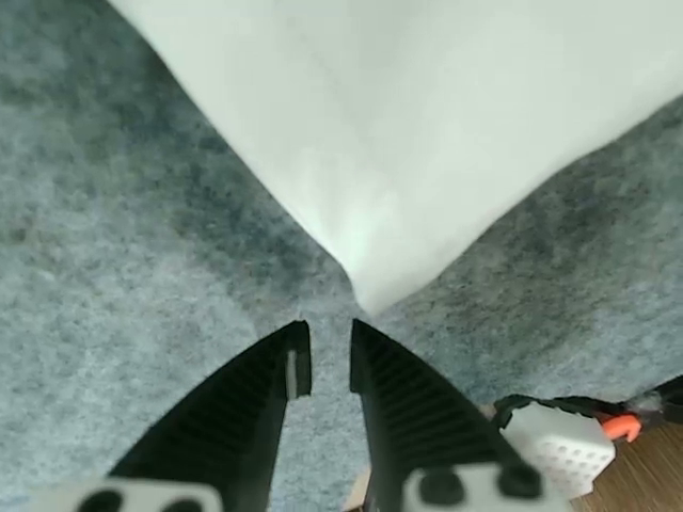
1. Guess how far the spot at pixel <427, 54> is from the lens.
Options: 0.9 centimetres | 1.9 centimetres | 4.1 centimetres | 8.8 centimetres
8.8 centimetres
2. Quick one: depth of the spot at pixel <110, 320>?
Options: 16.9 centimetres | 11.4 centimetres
11.4 centimetres
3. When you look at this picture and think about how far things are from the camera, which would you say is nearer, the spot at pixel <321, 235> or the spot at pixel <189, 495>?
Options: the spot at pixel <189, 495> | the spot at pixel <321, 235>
the spot at pixel <189, 495>
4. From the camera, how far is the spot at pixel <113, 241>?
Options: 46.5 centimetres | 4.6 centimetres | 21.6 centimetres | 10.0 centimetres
10.0 centimetres
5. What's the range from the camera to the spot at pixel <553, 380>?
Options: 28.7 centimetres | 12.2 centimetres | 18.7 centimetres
18.7 centimetres
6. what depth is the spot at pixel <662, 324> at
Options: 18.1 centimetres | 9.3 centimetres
18.1 centimetres
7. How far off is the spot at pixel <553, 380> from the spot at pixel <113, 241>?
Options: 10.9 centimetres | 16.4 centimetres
16.4 centimetres
